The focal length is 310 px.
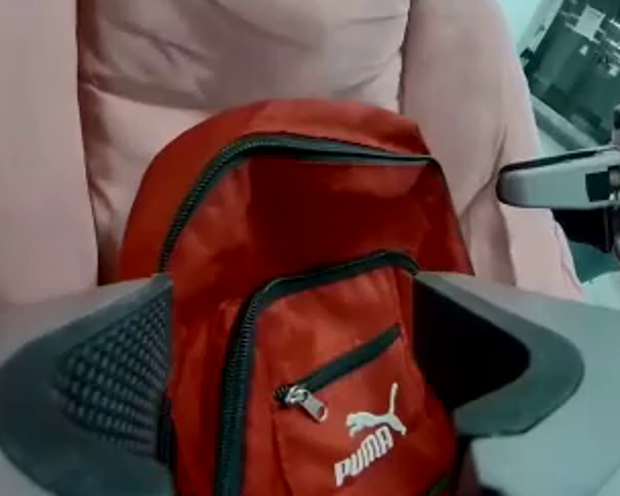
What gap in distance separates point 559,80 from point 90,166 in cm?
558.6

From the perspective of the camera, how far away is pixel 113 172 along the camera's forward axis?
0.641ft

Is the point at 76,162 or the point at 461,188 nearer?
the point at 76,162

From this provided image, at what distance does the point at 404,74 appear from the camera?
0.332 meters

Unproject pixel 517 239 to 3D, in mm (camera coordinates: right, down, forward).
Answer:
(245, 5, 343)

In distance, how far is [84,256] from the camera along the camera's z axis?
17.8cm

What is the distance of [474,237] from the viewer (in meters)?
0.368

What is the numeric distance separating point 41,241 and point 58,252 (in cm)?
1.4

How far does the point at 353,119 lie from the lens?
20.3 cm

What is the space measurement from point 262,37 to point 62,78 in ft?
0.480

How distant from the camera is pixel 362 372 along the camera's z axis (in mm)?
258

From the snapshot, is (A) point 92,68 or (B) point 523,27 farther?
(B) point 523,27

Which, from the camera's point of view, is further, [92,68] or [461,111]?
[461,111]

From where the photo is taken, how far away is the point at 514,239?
0.343 metres

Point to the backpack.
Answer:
(296, 288)

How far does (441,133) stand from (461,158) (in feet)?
0.130

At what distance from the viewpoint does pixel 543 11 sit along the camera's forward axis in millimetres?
2860

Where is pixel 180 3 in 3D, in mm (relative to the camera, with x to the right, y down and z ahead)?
(-89, -157, 151)
